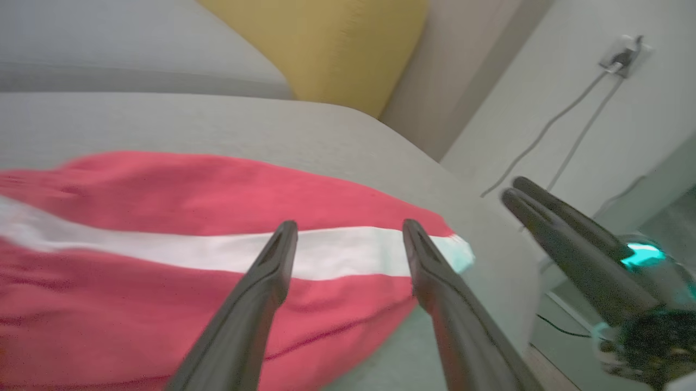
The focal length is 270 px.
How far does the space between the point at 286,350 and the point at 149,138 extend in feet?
0.693

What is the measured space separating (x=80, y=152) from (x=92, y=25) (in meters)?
0.387

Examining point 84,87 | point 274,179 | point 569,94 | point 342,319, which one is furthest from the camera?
point 569,94

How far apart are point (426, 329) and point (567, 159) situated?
57.2 centimetres

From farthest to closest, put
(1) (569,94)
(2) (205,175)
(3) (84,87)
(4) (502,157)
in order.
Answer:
(4) (502,157)
(1) (569,94)
(3) (84,87)
(2) (205,175)

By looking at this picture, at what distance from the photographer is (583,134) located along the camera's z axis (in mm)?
549

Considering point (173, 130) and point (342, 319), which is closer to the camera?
point (342, 319)

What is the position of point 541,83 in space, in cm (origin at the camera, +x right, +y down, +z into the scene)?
(42.0, -27.0, 56.5)

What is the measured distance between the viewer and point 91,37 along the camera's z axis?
37.7cm

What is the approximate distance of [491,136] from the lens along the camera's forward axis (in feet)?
2.166

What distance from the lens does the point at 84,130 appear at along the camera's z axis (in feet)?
0.665

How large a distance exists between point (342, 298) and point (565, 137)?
638 mm

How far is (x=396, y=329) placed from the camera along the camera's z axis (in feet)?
0.686

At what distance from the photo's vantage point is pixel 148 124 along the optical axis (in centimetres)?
24.1

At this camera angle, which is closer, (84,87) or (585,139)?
(84,87)

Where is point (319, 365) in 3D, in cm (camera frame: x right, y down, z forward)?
(-1.7, 9.3, 15.6)

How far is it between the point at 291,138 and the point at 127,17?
1.439 feet

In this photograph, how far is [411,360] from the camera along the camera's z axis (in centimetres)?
19.9

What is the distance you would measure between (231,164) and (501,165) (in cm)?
64.8

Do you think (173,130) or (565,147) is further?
(565,147)

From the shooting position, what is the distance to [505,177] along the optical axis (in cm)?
66.1

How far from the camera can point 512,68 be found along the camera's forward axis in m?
0.594

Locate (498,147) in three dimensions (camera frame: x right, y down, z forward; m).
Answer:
(0.372, -0.148, 0.655)
